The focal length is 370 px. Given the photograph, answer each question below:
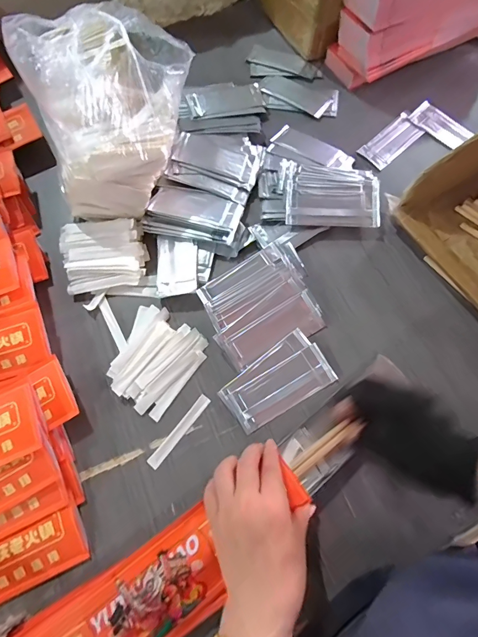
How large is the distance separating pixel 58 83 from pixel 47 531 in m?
0.458

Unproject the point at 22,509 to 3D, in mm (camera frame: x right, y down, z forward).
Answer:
(-221, 191, 395)

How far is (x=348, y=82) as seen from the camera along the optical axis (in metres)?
0.569

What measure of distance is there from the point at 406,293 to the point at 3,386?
49.1 centimetres

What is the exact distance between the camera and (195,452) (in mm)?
428

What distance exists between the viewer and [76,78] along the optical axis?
0.352m

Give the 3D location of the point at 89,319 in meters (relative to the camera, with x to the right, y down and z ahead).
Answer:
(-0.189, -0.002, 0.460)

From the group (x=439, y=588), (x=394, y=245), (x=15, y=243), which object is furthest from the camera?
(x=394, y=245)

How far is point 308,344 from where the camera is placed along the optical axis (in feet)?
1.483

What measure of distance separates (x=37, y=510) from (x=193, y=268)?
12.06 inches

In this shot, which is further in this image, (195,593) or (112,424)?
(112,424)

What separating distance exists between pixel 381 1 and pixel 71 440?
0.671 m

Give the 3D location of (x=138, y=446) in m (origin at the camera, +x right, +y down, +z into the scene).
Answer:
(-0.112, 0.138, 0.428)

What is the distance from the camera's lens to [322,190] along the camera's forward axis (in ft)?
1.585

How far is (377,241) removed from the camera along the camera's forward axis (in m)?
0.501

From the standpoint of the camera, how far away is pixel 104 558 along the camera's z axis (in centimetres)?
40.1

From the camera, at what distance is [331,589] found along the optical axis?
1.311 feet

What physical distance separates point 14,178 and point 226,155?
294 mm

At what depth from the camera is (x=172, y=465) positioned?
16.71 inches

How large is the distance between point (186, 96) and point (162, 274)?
30.1 centimetres

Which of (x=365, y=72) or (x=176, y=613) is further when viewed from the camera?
(x=365, y=72)

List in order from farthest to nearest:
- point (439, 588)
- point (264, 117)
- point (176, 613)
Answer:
point (264, 117) > point (176, 613) > point (439, 588)
